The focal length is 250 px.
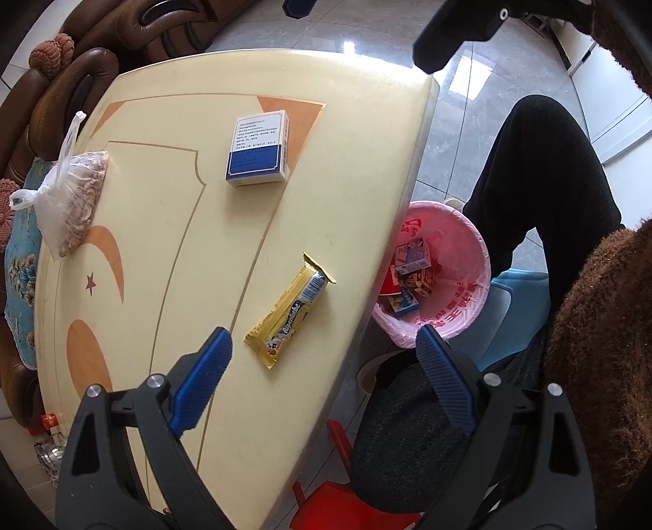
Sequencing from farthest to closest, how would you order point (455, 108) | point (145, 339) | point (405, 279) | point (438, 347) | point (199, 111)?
point (455, 108)
point (405, 279)
point (199, 111)
point (145, 339)
point (438, 347)

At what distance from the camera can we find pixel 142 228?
0.891 feet

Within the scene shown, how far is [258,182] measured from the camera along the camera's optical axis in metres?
0.26

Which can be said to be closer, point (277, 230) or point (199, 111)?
point (277, 230)

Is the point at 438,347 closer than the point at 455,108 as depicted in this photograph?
Yes

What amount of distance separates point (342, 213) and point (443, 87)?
937 mm

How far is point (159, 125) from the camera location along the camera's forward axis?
0.29 meters

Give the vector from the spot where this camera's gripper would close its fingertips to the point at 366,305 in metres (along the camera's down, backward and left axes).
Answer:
(0.006, -0.105, -0.038)

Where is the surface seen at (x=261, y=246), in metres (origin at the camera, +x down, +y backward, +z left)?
(-0.016, -0.250, 0.066)

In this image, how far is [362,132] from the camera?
0.25 metres

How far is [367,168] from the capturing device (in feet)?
0.81

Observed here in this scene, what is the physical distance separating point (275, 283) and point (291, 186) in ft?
0.34

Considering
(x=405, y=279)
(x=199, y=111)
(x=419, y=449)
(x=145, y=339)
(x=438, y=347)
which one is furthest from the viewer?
(x=405, y=279)

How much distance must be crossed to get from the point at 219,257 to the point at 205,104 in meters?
0.24

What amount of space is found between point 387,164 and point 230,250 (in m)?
0.19

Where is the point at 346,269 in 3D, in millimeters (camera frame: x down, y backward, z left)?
(7, -239, -20)

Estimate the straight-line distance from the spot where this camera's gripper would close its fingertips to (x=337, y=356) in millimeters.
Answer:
116

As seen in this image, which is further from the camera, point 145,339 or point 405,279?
point 405,279

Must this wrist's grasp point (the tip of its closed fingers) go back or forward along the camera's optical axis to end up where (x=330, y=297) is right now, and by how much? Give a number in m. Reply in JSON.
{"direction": "forward", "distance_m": 0.107}

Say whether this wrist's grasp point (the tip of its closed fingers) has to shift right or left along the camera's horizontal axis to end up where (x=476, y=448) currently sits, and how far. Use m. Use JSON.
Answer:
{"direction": "right", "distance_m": 0.040}

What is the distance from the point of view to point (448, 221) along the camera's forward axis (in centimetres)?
44.8

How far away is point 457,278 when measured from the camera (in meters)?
0.51

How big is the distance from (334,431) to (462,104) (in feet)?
4.02

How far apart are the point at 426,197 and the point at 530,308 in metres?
0.45

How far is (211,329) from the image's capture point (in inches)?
9.69

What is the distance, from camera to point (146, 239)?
0.882 ft

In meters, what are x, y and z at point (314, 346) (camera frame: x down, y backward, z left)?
(0.082, -0.234, 0.011)
